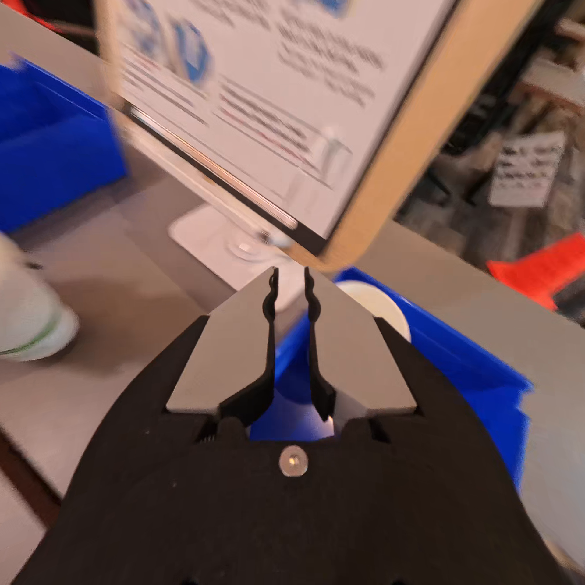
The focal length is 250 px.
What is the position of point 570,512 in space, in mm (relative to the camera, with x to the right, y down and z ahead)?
(306, 243, 271)

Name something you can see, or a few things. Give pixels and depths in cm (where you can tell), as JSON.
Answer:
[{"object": "wooden board", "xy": [285, 95], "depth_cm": 17.8}, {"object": "single white cup", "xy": [376, 307]}, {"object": "blue bin", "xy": [459, 373], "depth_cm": 27.5}]

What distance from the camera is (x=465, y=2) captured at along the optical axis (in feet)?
0.389

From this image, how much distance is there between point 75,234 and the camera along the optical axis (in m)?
0.364

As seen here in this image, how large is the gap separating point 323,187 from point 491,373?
250 millimetres

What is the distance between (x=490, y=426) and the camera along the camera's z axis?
235 mm

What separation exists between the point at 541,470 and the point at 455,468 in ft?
1.284

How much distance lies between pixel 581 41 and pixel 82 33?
3903 mm

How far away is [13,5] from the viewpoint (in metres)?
1.926

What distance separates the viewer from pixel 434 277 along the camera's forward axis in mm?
424

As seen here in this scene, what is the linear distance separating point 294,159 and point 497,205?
2.265 metres

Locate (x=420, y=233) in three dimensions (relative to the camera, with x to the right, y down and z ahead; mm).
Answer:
(856, -394, 1648)

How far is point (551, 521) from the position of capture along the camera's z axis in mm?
264

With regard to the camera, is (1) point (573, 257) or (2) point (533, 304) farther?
(1) point (573, 257)

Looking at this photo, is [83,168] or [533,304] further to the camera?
[533,304]

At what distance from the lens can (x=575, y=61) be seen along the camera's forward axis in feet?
13.965

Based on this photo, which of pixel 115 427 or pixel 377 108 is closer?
pixel 115 427

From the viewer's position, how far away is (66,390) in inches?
10.39
